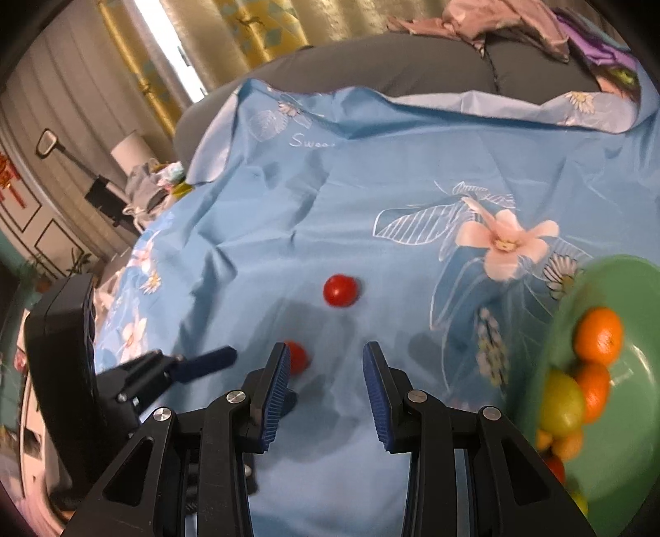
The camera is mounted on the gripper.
width of the bright red tomato at pixel (340, 289) in scene (centimeters): 2.9
the bright red tomato at pixel (340, 289) camera range (centimeters): 20.8
